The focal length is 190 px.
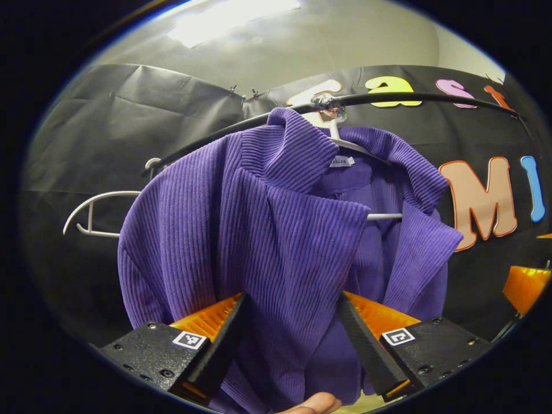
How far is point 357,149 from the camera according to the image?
0.611 ft

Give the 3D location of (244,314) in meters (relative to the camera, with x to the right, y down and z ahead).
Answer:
(-0.025, 0.089, 0.113)

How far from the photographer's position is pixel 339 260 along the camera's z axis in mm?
111

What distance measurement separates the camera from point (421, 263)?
11.4cm

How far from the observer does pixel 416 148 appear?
412 mm

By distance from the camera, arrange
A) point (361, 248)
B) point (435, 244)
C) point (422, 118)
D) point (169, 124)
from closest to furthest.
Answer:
point (435, 244) < point (361, 248) < point (422, 118) < point (169, 124)

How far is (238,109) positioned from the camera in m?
0.808

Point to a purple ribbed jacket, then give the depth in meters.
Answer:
(268, 230), 0.120 meters

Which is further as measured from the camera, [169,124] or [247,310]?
[169,124]

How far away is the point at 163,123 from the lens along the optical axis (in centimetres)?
50.1

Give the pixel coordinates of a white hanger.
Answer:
(352, 146)

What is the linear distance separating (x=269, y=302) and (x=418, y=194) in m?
0.167

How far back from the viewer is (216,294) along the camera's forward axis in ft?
0.380

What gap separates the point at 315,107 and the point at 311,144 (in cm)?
12.6

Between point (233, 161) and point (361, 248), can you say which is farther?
point (361, 248)

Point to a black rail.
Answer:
[441, 98]

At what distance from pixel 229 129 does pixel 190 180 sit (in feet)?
0.577

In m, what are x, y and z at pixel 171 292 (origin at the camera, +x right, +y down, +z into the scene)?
(-0.069, 0.062, 0.094)

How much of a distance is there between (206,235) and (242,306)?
62 millimetres

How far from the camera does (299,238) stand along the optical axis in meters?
0.113
